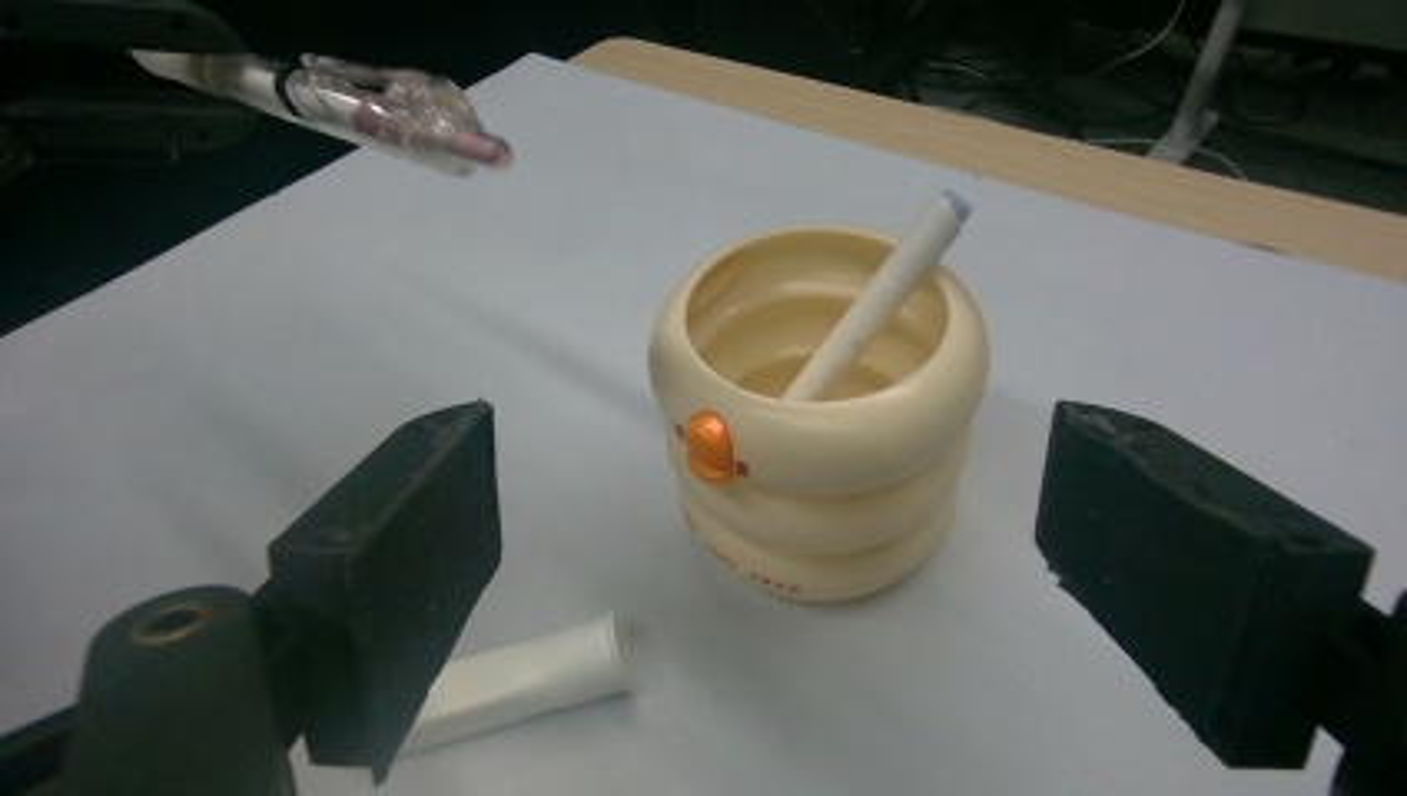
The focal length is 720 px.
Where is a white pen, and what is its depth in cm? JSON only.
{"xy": [881, 300], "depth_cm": 22.0}
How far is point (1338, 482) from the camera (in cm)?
26.3
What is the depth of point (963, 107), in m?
1.605
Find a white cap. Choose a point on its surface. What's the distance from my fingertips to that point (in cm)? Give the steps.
Where the fingertips would meet: pixel (759, 439), depth ≈ 11.2 cm
White cap: pixel (516, 681), depth ≈ 22.9 cm
Forward = object depth − fingertip depth = 22.9 − 11.2 = 11.7 cm
Right of the fingertips ≈ -6.8 cm
Down from the fingertips ≈ 8.4 cm
Distance = √(forward² + right² + down²) = √(11.7² + (-6.8)² + 8.4²) = 15.9 cm
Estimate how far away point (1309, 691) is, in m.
0.066
